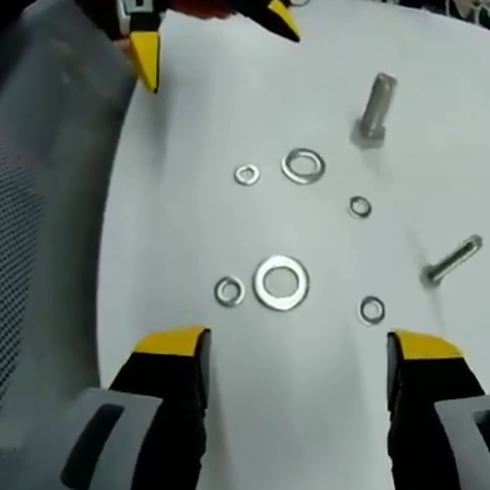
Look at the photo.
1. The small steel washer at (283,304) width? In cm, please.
3.6 cm
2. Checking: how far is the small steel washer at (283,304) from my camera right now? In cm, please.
17.4 cm
